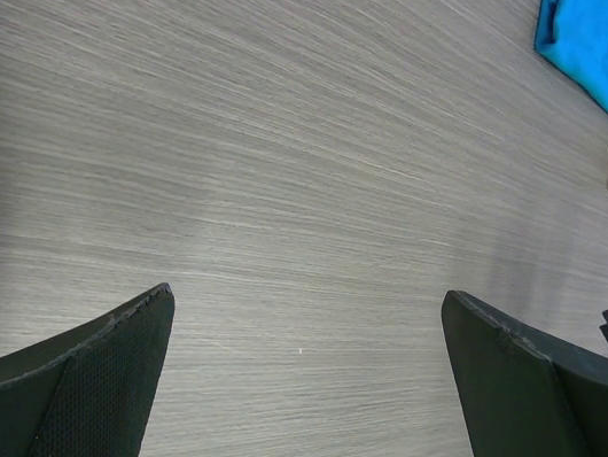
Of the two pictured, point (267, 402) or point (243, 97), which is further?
point (267, 402)

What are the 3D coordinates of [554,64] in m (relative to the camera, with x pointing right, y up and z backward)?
(0.280, 0.183, -0.492)

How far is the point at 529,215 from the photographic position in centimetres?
50.4

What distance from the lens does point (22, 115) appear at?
0.236 metres

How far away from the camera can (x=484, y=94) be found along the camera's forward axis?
0.439 m

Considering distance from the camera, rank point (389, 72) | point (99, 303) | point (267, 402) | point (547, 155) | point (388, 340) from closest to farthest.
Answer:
point (99, 303) < point (267, 402) < point (389, 72) < point (388, 340) < point (547, 155)

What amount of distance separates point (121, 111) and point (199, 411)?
19.8 centimetres

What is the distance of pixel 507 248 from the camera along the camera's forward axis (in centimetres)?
48.6

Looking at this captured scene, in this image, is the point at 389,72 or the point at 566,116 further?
the point at 566,116

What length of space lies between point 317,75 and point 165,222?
153mm

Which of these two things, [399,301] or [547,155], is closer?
[399,301]

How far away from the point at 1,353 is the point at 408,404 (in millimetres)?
334

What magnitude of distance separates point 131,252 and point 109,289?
25mm

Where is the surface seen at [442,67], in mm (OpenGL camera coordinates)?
(125, 145, -402)

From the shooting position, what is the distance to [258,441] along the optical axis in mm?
333

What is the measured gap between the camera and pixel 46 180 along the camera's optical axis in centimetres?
24.5

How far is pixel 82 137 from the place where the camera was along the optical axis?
0.252m

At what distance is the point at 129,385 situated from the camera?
113mm

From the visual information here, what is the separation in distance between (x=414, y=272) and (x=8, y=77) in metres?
0.327

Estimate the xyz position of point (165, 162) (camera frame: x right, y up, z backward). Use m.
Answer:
(-0.084, 0.040, -0.278)

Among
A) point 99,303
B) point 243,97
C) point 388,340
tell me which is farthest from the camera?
point 388,340

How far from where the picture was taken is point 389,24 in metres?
0.364

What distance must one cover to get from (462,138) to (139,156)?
299 mm
